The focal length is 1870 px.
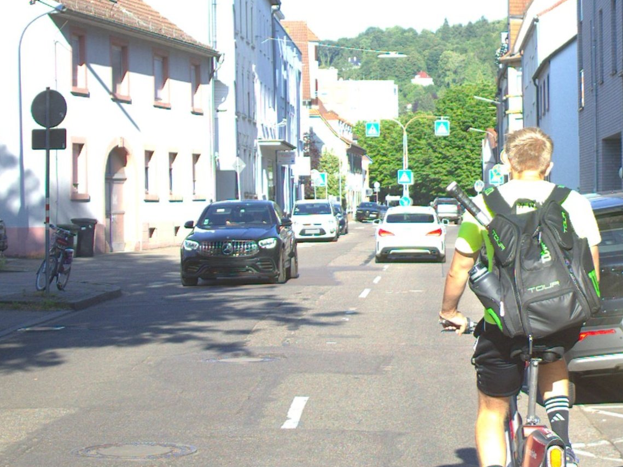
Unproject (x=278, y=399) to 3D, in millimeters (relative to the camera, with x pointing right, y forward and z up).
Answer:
(-260, 14966, -1316)

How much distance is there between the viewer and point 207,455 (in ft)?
38.2

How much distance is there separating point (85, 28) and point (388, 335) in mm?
32067

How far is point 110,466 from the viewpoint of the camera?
1111 cm

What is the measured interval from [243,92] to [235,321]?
147 ft

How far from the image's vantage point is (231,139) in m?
68.4

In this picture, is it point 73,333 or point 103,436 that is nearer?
point 103,436

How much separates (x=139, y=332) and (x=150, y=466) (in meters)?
11.3

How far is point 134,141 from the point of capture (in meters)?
56.4

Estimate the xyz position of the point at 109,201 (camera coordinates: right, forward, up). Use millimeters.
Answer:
(-5823, 54316, 923)

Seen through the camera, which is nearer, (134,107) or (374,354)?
(374,354)

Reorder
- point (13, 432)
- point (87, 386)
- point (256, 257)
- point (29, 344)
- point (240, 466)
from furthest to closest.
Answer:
point (256, 257), point (29, 344), point (87, 386), point (13, 432), point (240, 466)

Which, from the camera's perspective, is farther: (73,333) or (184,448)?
(73,333)

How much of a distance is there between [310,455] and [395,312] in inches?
556

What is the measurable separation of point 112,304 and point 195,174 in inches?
1324

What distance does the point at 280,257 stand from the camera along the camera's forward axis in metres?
35.1

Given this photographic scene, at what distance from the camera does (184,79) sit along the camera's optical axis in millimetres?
61480

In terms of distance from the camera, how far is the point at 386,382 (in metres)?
16.5

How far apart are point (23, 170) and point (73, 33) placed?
397 cm

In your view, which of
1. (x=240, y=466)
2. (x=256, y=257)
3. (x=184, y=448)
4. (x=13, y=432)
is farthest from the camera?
(x=256, y=257)

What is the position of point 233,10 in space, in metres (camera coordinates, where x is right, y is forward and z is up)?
(-2.83, 68.43, 8.09)

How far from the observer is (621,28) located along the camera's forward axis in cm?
5137

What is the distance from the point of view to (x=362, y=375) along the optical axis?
55.8ft
